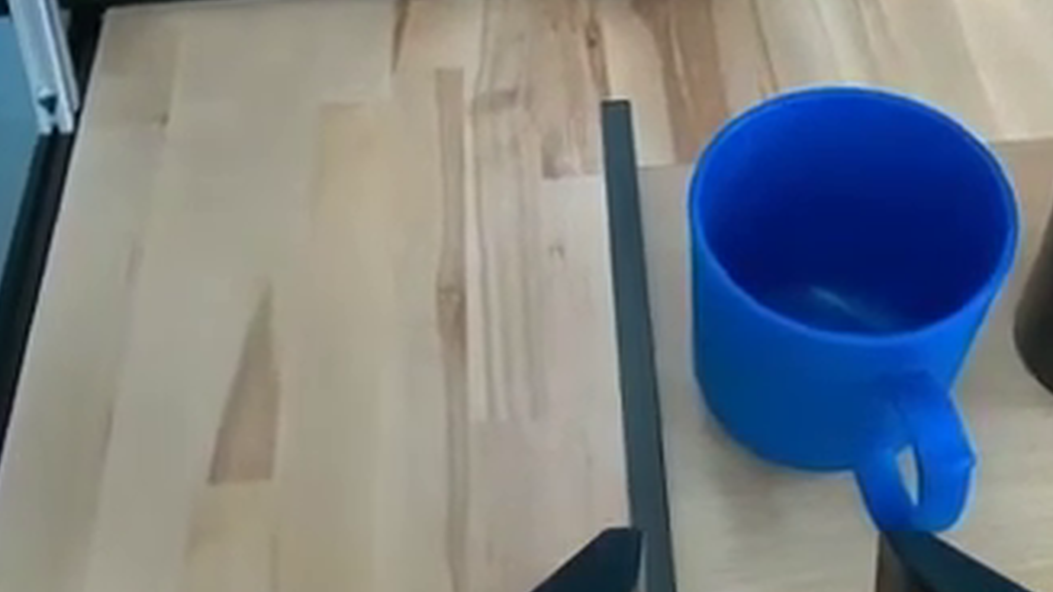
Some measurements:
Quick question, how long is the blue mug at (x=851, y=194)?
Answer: About 11.2 centimeters.
